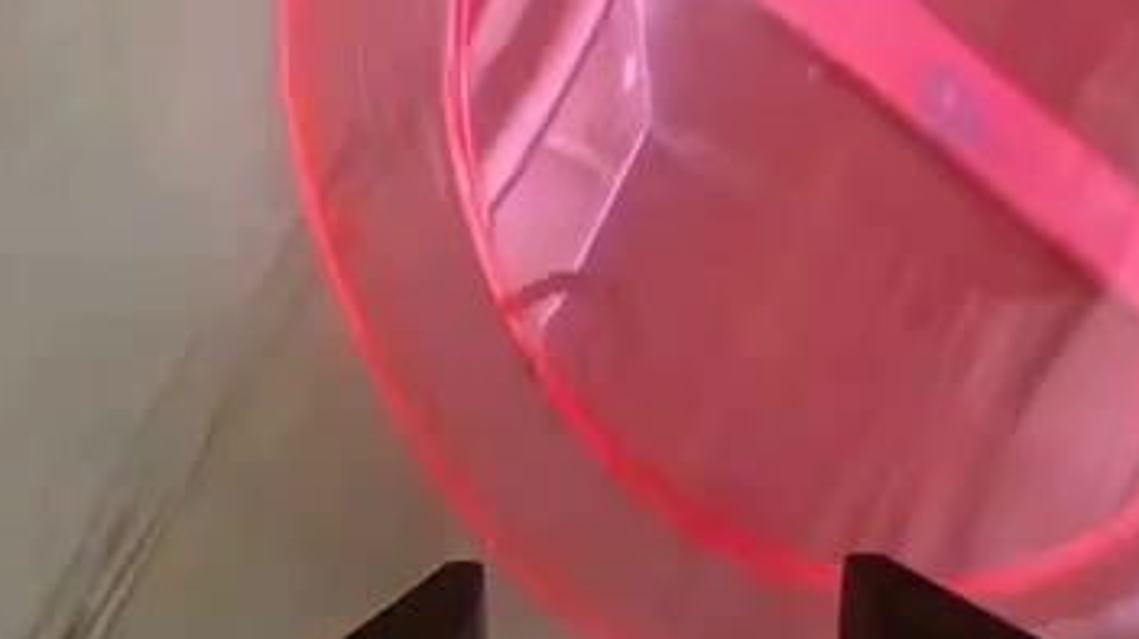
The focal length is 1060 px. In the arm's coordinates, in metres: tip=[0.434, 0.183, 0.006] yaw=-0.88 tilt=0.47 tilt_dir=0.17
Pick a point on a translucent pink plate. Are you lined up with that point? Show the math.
Translucent pink plate: at (906, 228)
Where the gripper would land: (642, 590)
Error right in the picture ≈ 0.033 m
Error up in the picture ≈ 0.043 m
Picture right, in the arm's axes = (cos(yaw), sin(yaw)) = (cos(-0.88), sin(-0.88)) = (0.637, -0.771)
Picture up, in the arm's axes = (-sin(yaw), cos(yaw)) = (0.771, 0.637)
Move = error right × picture right + error up × picture up = 0.033 × (0.637, -0.771) + 0.043 × (0.771, 0.637) = (0.054, 0.002) m
Target = tip + move = (0.434, 0.183) + (0.054, 0.002) = (0.488, 0.185) m
Distance to move = √(0.054² + 0.002²) = 0.054 m
Lined up (within 0.02 m)? 0.054 ≥ 0.02, so no
